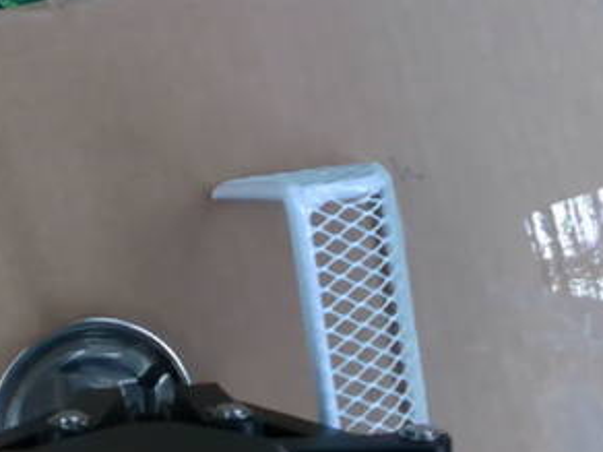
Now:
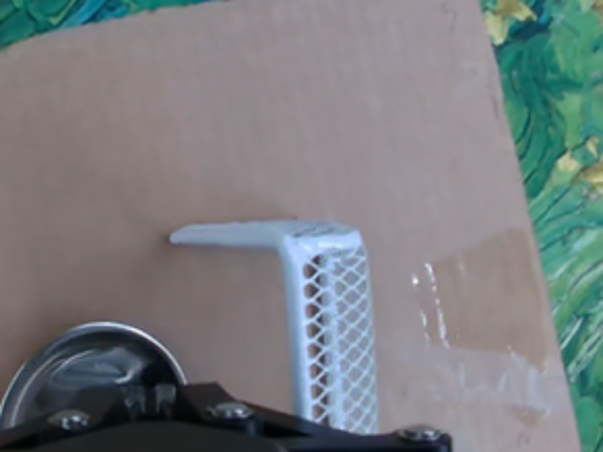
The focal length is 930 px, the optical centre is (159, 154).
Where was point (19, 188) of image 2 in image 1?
[105, 127]
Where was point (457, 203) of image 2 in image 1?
[582, 143]
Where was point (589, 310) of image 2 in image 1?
out of view
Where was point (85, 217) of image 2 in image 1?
[170, 155]
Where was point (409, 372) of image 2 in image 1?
[525, 319]
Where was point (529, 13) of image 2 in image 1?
out of view
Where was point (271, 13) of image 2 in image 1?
out of view
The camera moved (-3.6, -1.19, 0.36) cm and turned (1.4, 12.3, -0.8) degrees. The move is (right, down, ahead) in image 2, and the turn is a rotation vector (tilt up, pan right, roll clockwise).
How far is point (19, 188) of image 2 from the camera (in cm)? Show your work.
In image 1: (105, 127)
Lens distortion: small
Without the rotation = (105, 127) rotated by (-1.4, -12.3, 0.8) degrees = (-101, 147)
Disparity in x = -101 − 19 = -120 px
Pixels from centre = -101 − 159 = -260 px
Depth = (focal length × move right − pixels from centre × move ahead) / disparity = (930 × (-3.6) − (-260) × 0.36) / (-120) = (-3348 − (-93.6)) / (-120) = -3254.4 / (-120) = 27.1 cm
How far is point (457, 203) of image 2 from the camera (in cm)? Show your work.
In image 1: (582, 143)
Lens distortion: small
Without the rotation = (582, 143) rotated by (-1.4, -12.3, 0.8) degrees = (359, 170)
Disparity in x = 359 − 457 = -98 px
Pixels from centre = 359 − 159 = 200 px
Depth = (focal length × move right − pixels from centre × move ahead) / disparity = (930 × (-3.6) − 200 × 0.36) / (-98) = (-3348 − 72) / (-98) = -3420 / (-98) = 34.9 cm
